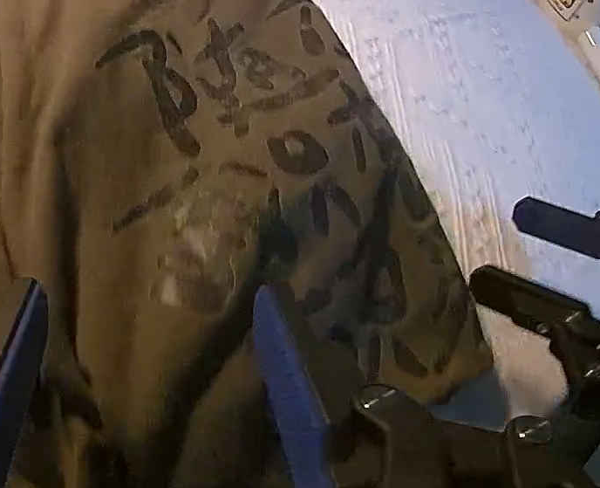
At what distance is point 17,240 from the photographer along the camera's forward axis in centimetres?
14.2

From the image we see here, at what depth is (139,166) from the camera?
161 mm

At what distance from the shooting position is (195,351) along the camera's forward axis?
0.14m

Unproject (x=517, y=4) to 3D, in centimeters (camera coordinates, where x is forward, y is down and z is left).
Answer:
(48.7, -23.0, -24.2)

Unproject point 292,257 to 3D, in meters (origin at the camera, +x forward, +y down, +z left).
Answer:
(0.168, 0.004, 0.002)

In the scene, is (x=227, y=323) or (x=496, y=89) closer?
(x=227, y=323)

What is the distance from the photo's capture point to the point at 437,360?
200 millimetres

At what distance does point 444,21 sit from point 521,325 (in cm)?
28.7

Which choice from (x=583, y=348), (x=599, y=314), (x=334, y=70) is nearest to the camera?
(x=583, y=348)

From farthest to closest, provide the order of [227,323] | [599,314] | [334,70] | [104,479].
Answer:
[599,314]
[334,70]
[227,323]
[104,479]

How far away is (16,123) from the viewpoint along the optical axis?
0.16 m

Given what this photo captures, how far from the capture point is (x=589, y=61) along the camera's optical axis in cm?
48.3

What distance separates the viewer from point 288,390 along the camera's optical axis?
96 millimetres

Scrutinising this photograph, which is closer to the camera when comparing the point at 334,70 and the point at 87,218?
the point at 87,218

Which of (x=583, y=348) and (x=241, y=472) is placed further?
(x=583, y=348)

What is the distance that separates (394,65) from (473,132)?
0.07m

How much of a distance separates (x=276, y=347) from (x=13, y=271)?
0.09 metres

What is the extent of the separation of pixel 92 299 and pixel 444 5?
38.8cm

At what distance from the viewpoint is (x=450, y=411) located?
22.5 cm

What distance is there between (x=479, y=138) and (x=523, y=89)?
105 millimetres

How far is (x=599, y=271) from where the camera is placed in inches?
12.78

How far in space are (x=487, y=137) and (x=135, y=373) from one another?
0.28 m

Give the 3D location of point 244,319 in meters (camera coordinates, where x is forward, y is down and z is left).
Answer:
(0.152, 0.022, 0.015)
